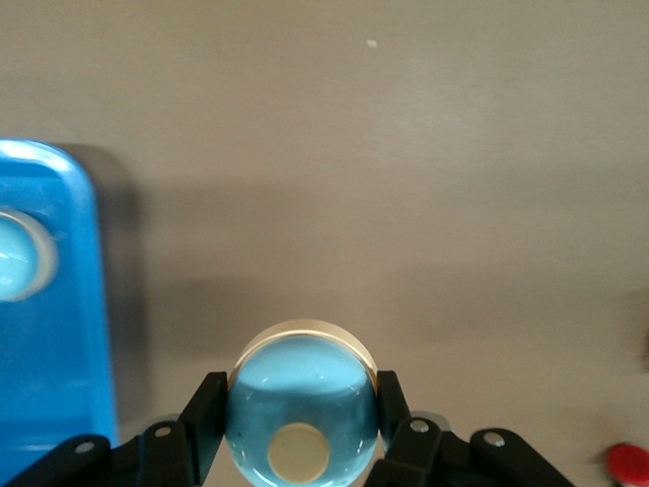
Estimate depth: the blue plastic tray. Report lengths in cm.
30.3 cm
